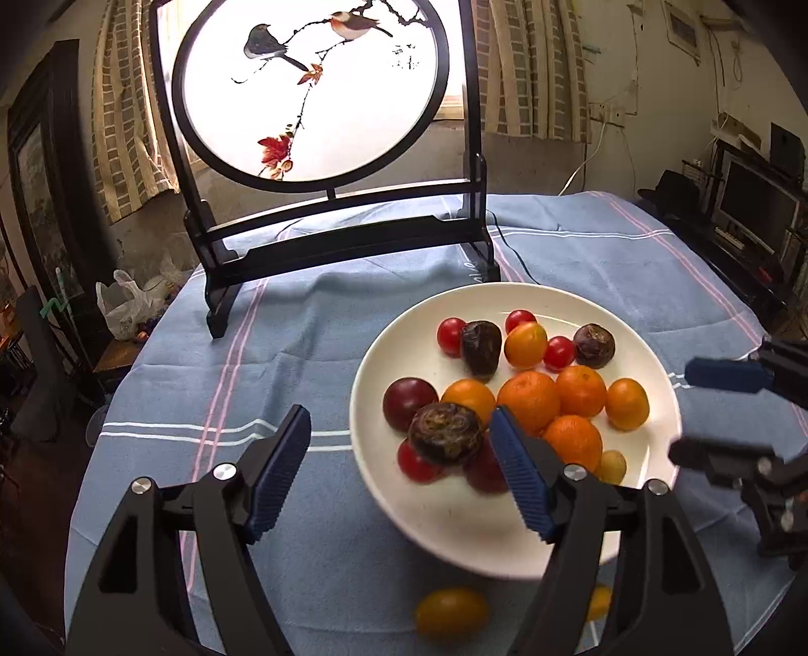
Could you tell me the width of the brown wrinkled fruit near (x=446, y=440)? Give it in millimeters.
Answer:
39 mm
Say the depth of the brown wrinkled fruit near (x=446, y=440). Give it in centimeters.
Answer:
15.4 cm
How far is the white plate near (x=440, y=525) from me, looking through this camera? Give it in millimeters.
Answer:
154 mm
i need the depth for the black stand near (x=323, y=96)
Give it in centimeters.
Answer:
24.6 cm
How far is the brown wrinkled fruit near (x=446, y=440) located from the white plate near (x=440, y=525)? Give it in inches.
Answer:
2.2 in
